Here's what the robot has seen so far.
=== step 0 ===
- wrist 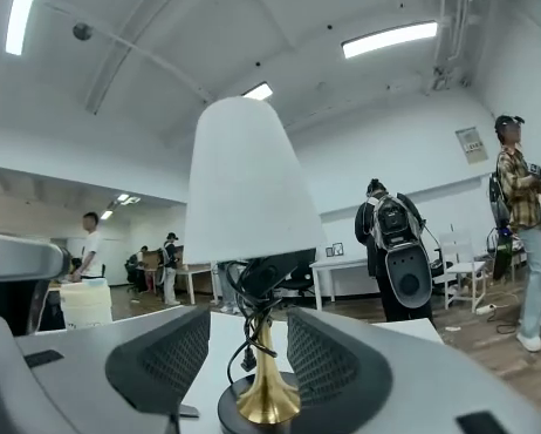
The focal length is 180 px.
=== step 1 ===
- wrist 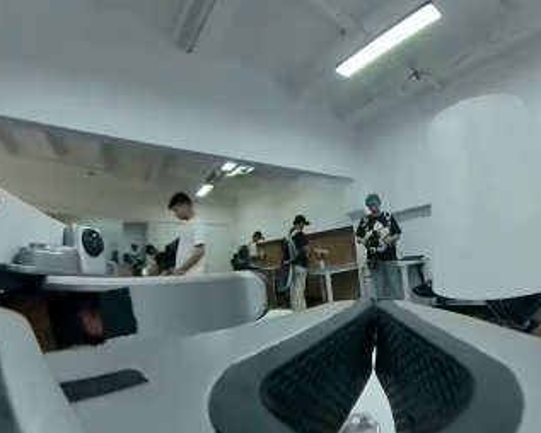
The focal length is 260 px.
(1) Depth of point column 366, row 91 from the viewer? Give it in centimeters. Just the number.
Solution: 325
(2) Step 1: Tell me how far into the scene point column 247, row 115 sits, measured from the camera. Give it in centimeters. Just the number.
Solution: 313
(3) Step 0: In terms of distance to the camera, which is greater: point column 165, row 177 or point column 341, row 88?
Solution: point column 165, row 177
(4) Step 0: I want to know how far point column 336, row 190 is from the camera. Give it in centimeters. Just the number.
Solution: 287
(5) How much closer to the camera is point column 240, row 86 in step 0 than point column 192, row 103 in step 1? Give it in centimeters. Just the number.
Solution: 60
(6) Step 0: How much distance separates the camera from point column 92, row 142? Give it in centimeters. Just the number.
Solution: 175
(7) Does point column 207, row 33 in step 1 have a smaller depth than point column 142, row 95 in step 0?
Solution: no
